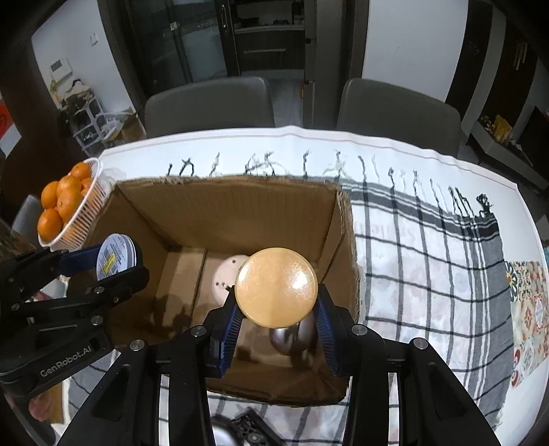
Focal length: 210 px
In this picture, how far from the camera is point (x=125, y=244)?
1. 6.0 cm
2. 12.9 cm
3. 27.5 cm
2. 12.9 cm
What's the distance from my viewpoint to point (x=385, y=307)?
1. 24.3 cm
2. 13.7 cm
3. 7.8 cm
1. 24.3 cm
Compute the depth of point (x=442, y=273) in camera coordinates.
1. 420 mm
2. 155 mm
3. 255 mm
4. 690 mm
3. 255 mm
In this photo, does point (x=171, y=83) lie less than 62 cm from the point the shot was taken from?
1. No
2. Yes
1. No
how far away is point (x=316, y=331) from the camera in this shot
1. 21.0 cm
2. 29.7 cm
1. 21.0 cm
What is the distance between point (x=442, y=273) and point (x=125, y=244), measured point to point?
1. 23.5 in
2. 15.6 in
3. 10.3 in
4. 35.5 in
2. 15.6 in
